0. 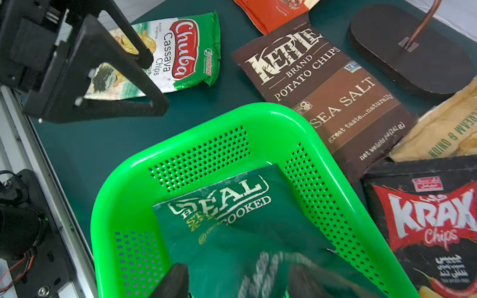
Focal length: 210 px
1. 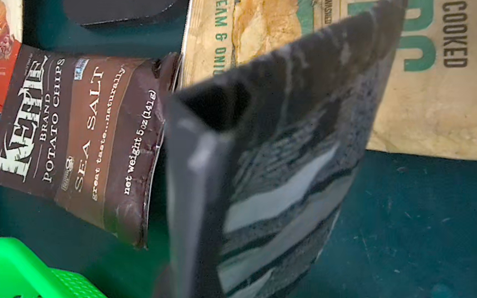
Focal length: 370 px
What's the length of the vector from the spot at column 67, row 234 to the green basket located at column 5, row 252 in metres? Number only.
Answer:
0.104
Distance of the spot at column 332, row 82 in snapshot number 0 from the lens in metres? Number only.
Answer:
0.369
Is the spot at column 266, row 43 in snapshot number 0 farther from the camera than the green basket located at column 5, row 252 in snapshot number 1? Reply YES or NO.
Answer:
YES
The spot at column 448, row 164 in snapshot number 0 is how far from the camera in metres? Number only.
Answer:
0.308
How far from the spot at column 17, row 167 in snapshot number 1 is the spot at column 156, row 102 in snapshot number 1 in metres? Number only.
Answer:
0.227
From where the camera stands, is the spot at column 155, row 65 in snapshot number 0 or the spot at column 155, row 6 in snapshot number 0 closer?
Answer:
spot at column 155, row 65 in snapshot number 0
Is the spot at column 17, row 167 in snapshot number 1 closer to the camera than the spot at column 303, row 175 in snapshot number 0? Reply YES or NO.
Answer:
NO
